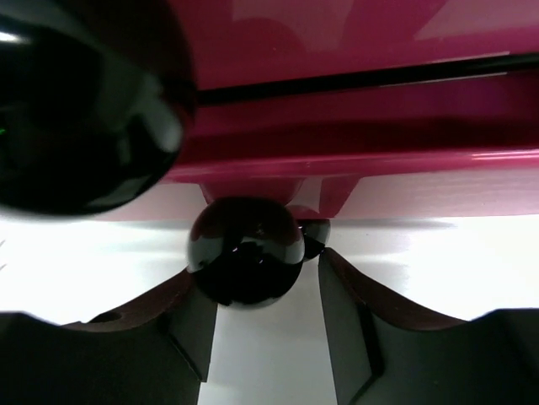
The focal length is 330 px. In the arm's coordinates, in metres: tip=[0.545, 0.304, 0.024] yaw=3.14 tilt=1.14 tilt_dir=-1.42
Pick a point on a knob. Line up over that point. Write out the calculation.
Knob: at (246, 249)
Where the gripper would land: (269, 254)
Offset right in the image ≈ 0.018 m, ignoring height (the point only appears left of the landing spot because of the viewpoint)
Offset up in the image ≈ -0.007 m
Image right, in the arm's axes = (cos(yaw), sin(yaw)) = (cos(3.14), sin(3.14)) = (-1.000, 0.002)
Image up, in the arm's axes = (-sin(yaw), cos(yaw)) = (-0.002, -1.000)
Move = offset right * image right + offset up * image up = 0.018 * (-1.000, 0.002) + (-0.007) * (-0.002, -1.000) = (-0.018, 0.007) m
Target = tip + move = (0.545, 0.304) + (-0.018, 0.007) = (0.527, 0.311) m
Distance to move = sqrt((-0.018)^2 + 0.007^2) = 0.019 m
Lined up before the move (within 0.02 m)? 0.019 < 0.02, so yes
